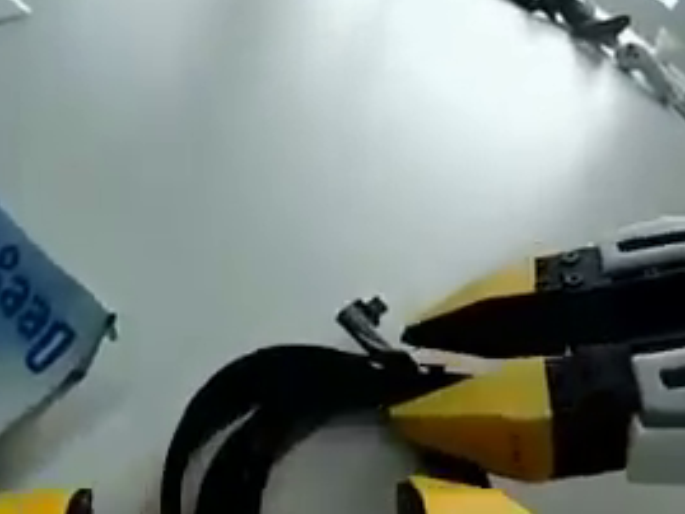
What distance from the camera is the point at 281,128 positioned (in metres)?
0.272

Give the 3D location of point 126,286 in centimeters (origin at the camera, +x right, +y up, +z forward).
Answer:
(-7.3, -1.0, 17.3)

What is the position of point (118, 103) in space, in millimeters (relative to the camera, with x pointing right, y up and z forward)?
(-108, 77, 241)

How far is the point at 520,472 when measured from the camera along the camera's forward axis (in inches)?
4.98

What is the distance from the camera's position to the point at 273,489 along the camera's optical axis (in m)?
0.145

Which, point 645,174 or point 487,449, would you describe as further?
point 645,174

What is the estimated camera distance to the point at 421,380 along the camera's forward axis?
171mm

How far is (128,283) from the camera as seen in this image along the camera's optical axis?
0.571ft

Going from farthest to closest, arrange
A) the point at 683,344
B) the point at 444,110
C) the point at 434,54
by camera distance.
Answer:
the point at 434,54 → the point at 444,110 → the point at 683,344

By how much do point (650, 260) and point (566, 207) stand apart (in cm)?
19.2

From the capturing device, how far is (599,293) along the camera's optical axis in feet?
0.491

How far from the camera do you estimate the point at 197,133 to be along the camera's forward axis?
0.245 m

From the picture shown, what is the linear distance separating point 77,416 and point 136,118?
0.507ft

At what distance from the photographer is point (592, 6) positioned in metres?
0.866

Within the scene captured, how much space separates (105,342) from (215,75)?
187 mm

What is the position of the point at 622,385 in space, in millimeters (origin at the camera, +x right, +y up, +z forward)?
(69, -30, 115)

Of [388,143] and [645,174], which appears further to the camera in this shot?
[645,174]

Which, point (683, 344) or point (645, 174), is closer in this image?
point (683, 344)

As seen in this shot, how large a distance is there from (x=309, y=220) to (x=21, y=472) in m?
0.151

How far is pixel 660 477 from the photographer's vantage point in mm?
105

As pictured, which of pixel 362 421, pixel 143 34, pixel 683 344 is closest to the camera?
pixel 683 344

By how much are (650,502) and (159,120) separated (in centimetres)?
28.9

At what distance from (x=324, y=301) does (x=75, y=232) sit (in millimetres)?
97
